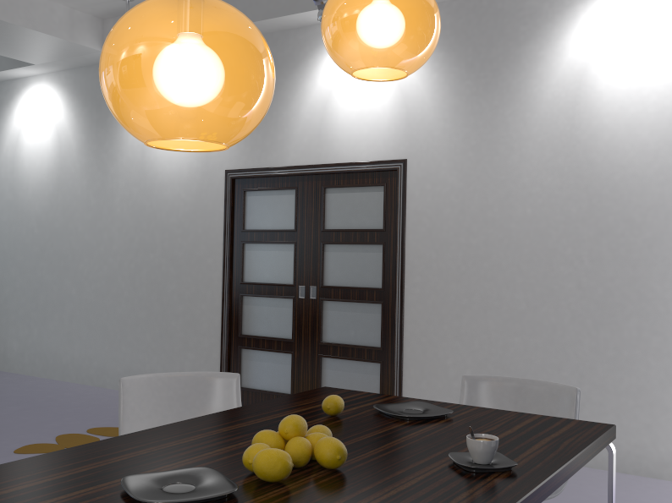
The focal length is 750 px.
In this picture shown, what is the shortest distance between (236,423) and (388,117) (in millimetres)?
3764

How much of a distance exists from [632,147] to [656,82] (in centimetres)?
42

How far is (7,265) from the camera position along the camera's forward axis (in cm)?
815

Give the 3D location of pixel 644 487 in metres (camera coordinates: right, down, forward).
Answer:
(1.81, 1.39, 4.46)

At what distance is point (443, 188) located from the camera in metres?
5.43

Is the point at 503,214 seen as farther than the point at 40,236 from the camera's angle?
No

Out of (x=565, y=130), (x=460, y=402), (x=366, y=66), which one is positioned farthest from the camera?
(x=565, y=130)

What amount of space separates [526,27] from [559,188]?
1.14 metres

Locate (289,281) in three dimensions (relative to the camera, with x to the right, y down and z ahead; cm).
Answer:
(-38, 25, 618)

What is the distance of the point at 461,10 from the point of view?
5.38 metres

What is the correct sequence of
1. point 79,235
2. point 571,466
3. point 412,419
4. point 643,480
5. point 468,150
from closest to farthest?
point 571,466, point 412,419, point 643,480, point 468,150, point 79,235

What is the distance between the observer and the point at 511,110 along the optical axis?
17.0 feet

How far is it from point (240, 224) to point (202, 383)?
336 cm

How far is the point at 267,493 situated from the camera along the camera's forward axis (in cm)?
165

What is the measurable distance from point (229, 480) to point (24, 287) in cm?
702

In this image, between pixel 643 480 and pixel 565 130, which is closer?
pixel 643 480

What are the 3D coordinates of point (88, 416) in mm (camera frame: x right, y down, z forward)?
(-1983, 1321, 5997)

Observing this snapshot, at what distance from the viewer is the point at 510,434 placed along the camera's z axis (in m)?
2.29

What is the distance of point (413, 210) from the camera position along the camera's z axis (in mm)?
5557

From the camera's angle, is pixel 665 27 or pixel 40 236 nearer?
pixel 665 27

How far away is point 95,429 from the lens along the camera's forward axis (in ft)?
18.2

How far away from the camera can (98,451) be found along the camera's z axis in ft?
6.42

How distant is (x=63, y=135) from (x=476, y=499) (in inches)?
276
